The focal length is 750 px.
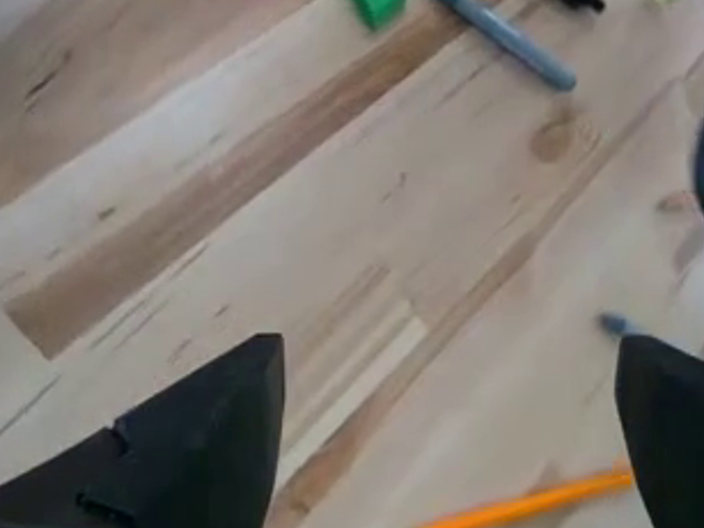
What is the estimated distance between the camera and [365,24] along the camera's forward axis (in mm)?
284

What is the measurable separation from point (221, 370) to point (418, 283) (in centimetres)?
21.3

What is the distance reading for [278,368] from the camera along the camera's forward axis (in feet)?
0.34

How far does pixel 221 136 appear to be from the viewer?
10.09 inches

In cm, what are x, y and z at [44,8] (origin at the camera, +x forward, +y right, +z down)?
(22.6, -9.2, -7.7)

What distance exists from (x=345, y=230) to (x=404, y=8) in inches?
3.64

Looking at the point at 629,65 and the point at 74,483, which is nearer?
the point at 74,483

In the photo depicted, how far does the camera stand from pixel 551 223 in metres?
0.34

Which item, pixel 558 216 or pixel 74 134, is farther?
pixel 558 216

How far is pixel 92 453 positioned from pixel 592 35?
33.7 cm

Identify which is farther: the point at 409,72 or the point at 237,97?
the point at 409,72

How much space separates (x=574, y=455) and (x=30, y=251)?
255 mm

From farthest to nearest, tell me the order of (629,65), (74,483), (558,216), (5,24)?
1. (629,65)
2. (558,216)
3. (5,24)
4. (74,483)

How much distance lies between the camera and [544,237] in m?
0.34

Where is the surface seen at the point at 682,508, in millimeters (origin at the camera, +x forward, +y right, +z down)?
(86, 39, 29)

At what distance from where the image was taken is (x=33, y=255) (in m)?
0.23

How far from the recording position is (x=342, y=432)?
285mm

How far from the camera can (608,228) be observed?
35.9cm

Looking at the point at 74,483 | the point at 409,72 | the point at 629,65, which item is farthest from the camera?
the point at 629,65

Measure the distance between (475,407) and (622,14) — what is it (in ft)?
0.68

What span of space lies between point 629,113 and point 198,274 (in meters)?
0.23

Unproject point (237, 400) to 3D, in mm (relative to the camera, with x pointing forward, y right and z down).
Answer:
(83, -12, 15)

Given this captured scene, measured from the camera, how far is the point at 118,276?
0.24m
